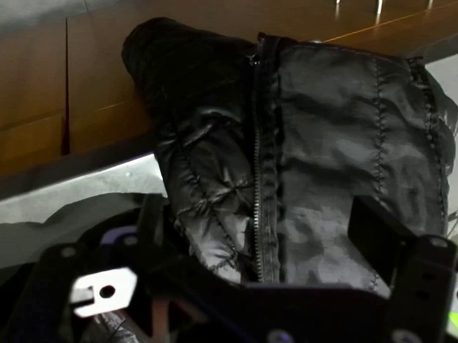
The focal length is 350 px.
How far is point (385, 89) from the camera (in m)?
0.285
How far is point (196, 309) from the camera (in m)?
0.080
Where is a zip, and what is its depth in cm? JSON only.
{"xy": [255, 58], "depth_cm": 29.9}
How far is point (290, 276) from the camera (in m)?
0.253
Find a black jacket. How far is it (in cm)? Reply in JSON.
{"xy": [301, 124], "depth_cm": 26.9}
